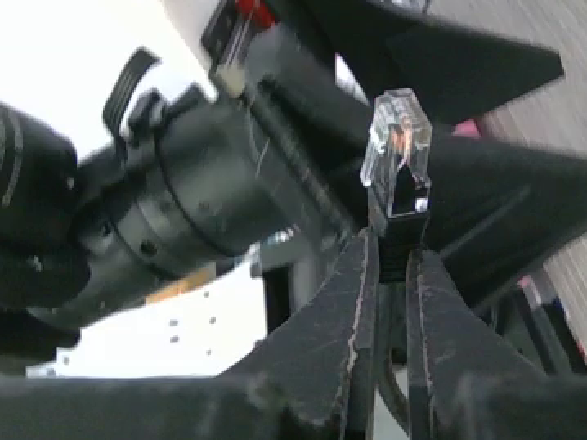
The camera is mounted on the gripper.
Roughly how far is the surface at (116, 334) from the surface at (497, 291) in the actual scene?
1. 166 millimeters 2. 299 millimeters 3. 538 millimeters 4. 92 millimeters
2
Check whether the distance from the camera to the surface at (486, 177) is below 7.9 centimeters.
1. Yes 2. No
2
